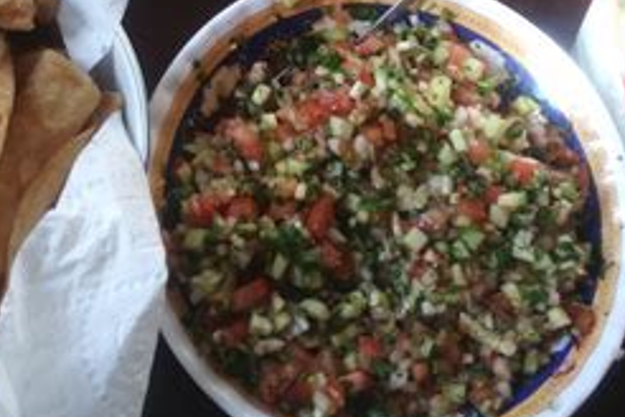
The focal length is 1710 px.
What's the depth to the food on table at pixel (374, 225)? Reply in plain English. The distance between the lens and the food on table at pixel (374, 225) is 72.1 cm.
